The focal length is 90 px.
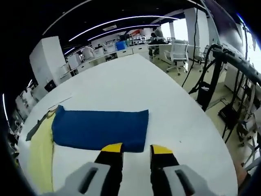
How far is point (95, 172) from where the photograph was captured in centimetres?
4.7

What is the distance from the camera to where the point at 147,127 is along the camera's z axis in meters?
0.15

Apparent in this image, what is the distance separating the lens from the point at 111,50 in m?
1.89

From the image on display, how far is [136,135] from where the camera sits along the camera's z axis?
0.476 ft

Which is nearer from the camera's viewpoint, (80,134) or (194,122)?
(194,122)

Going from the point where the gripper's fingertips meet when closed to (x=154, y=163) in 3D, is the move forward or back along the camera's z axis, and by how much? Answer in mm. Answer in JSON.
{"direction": "back", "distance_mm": 63}

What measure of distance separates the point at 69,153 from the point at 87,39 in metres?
7.23

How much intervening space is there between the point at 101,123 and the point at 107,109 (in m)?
0.05

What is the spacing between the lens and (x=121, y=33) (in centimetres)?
458.2

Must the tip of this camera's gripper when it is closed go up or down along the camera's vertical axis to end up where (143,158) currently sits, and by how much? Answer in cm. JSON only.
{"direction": "down", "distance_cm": 2.8}

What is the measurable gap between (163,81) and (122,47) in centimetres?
220.5

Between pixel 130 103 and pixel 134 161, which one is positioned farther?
pixel 130 103

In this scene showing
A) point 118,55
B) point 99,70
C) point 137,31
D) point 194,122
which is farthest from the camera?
point 137,31

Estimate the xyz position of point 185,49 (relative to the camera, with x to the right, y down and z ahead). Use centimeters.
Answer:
(123.6, -133.7, 152.1)

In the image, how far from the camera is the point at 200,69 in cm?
205.1

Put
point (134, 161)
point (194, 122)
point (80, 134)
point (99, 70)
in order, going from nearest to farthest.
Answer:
point (134, 161) < point (194, 122) < point (80, 134) < point (99, 70)

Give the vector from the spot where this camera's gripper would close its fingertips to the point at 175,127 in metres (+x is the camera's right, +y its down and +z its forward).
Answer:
(0.061, -0.014, 0.013)

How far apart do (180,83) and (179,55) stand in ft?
2.45

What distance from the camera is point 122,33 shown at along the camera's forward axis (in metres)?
4.56

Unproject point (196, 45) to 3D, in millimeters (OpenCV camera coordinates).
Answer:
(2370, -2248, 2088)

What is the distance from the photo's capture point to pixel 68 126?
19.3 cm

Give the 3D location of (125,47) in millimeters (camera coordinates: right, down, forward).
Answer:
(-269, -1530, 1968)

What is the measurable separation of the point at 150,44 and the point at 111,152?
2550mm

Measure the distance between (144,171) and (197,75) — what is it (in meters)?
2.52

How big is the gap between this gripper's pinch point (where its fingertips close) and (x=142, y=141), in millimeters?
9

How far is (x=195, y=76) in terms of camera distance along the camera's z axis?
68.28 inches
